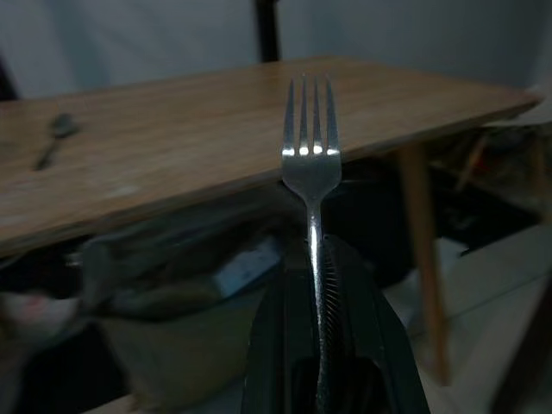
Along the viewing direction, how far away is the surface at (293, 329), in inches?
about 2.8 inches
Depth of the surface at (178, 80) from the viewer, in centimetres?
about 88.0 centimetres
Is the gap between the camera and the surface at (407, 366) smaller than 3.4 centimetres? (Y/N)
N
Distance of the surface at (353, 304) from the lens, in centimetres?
about 7.7 centimetres
